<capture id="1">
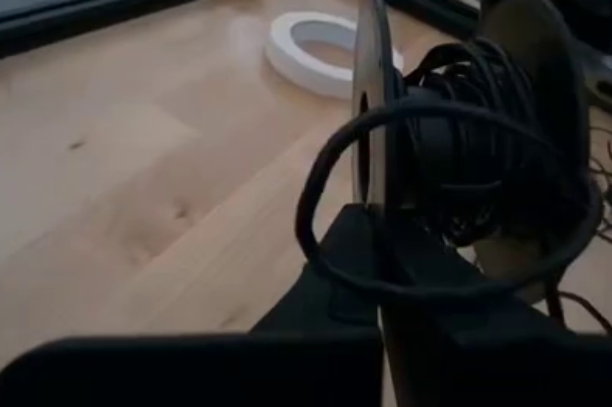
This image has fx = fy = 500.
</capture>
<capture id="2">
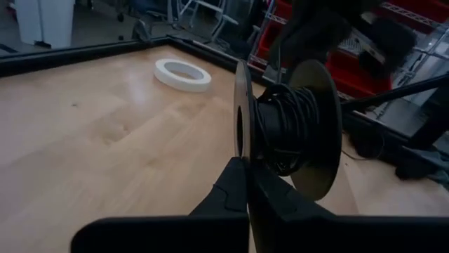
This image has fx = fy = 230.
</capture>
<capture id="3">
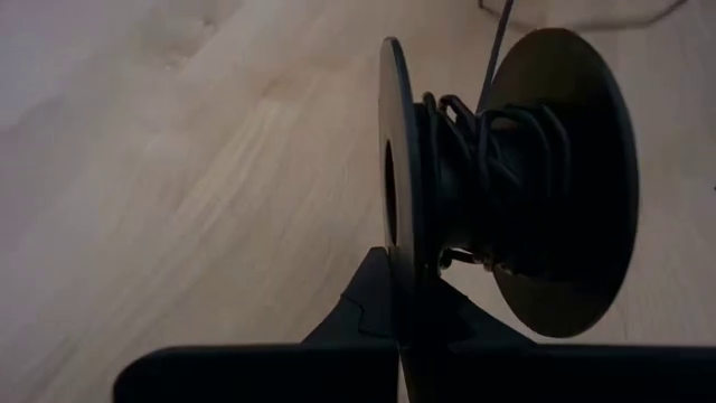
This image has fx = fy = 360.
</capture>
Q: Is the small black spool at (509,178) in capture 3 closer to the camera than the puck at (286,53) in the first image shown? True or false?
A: true
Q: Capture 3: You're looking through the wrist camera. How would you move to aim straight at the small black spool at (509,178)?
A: right 21 mm, up 35 mm
